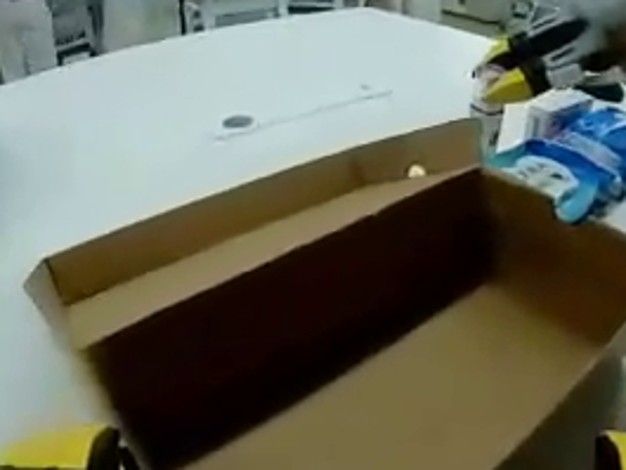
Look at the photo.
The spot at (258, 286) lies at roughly 10.4in from the camera.
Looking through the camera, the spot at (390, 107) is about 26.3in away.
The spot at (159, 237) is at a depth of 15.0in.
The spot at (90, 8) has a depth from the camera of 95.2in.
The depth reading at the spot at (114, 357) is 8.9in.
